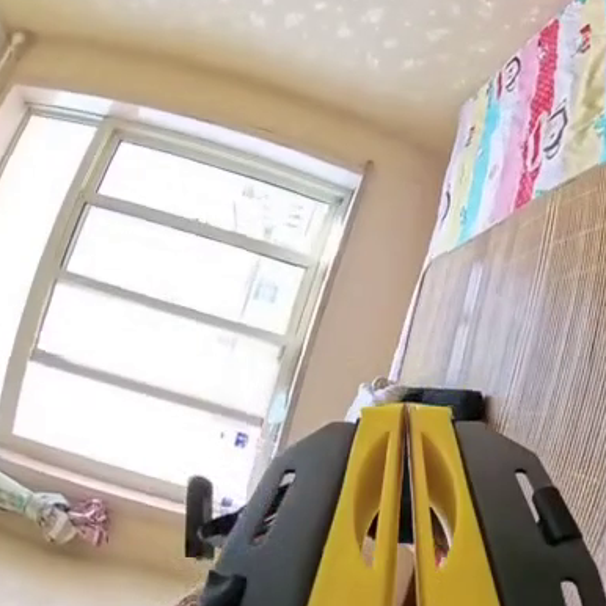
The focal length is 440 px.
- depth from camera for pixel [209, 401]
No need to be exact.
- 224 centimetres.
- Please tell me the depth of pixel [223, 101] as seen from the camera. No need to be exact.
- 233 centimetres.
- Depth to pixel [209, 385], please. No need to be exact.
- 226 centimetres.
